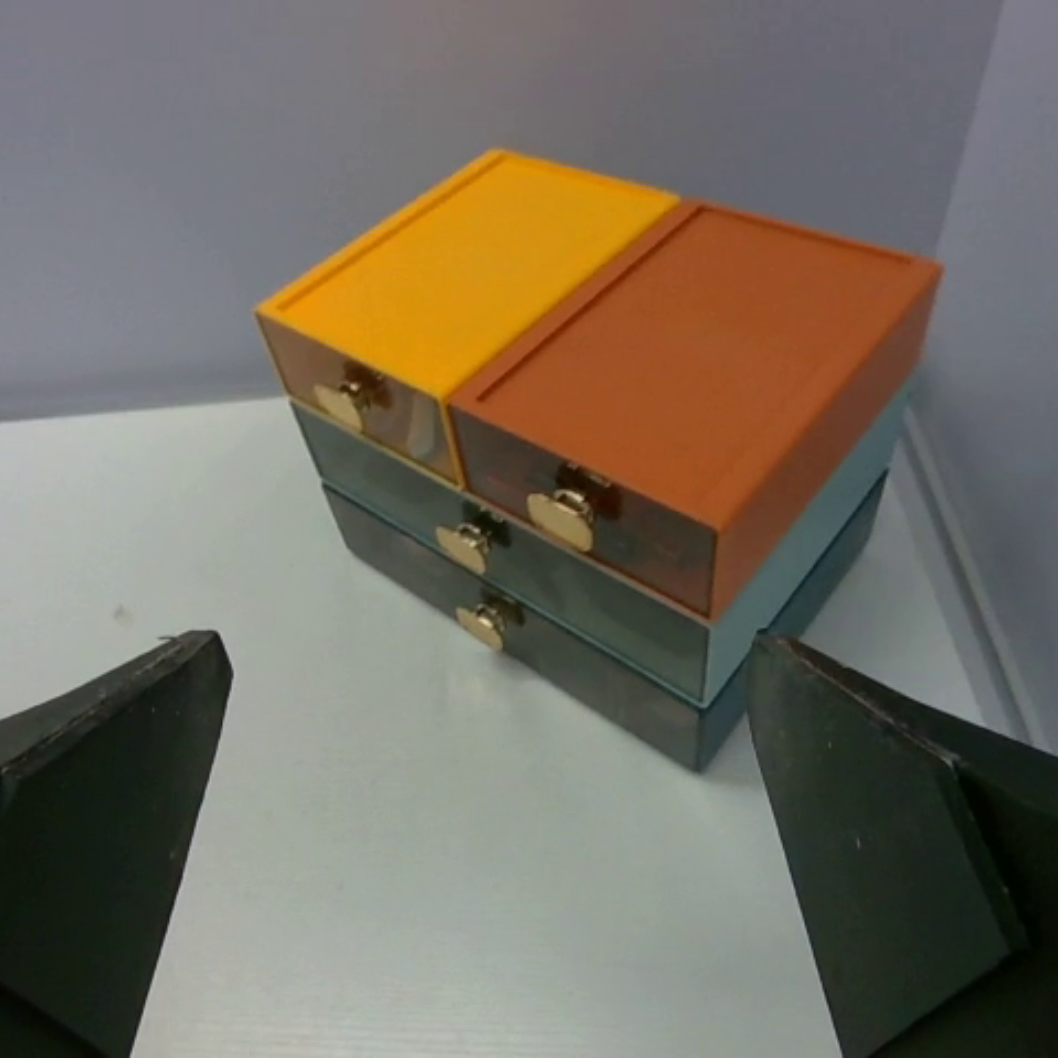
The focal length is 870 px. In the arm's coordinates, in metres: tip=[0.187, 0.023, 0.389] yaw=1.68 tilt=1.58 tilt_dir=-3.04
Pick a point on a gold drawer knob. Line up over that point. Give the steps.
Gold drawer knob: at (563, 512)
Going straight down, the gripper lands: below the picture
Gap right in the picture ~ 0.012 m
Gap up in the picture ~ 0.203 m
Picture right, in the arm's axes = (cos(yaw), sin(yaw)) = (cos(1.68), sin(1.68)) = (-0.109, 0.994)
Picture up, in the arm's axes = (-sin(yaw), cos(yaw)) = (-0.994, -0.109)
Move = gap right * picture right + gap up * picture up = 0.012 * (-0.109, 0.994) + 0.203 * (-0.994, -0.109) = (-0.203, -0.010) m
New position = tip + move = (0.187, 0.023) + (-0.203, -0.010) = (-0.016, 0.013) m
Length of the move = sqrt((-0.203)**2 + (-0.010)**2) = 0.203 m
Lined up before the move (within 0.02 m)? 0.203 >= 0.02, so no
